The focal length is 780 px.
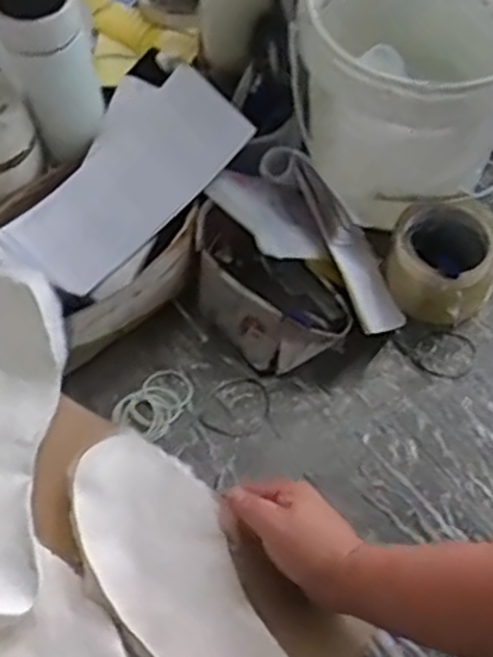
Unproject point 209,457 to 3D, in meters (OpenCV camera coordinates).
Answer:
(-0.032, 0.112, 0.673)

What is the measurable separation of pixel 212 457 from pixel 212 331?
0.126 metres

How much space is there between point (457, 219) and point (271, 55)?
0.229 meters

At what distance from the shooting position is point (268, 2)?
732mm

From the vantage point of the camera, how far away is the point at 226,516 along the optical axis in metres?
0.566

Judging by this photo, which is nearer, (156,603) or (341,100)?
(156,603)

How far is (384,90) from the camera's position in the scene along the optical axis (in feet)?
2.113

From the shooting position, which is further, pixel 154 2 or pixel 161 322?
pixel 154 2

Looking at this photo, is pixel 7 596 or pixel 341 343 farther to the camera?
pixel 341 343

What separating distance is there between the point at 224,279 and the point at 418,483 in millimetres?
243

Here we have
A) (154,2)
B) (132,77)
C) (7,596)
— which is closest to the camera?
(7,596)

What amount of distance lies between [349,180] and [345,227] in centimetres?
6.2

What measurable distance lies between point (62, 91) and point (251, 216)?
19.0 cm

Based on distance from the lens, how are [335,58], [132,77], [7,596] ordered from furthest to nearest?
[132,77]
[335,58]
[7,596]

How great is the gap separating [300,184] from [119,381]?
23.9 centimetres

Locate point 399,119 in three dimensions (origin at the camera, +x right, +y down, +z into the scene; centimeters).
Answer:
(12.9, -17.4, 66.4)

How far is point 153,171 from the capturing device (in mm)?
696

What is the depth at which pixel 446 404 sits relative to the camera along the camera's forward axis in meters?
0.698

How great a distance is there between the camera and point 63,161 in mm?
728

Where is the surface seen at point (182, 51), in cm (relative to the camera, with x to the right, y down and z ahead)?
(-7.0, -30.6, 90.0)

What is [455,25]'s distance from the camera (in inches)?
30.77

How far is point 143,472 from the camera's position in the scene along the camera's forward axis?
581 millimetres

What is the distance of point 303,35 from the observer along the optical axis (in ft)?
2.223
